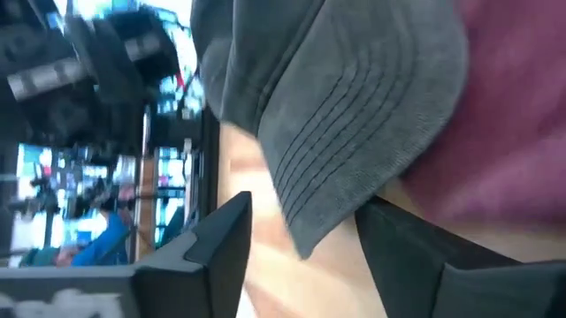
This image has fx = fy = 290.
- the grey brim at [358, 111] offset from gripper (L/R): 18 millimeters to the right
- the grey brim at [358, 111] ahead of fingertips along the approach axis: 12 millimeters
- the grey brim at [358, 111] vertical displacement from TCP boresight, wrist camera: 35 millimeters up
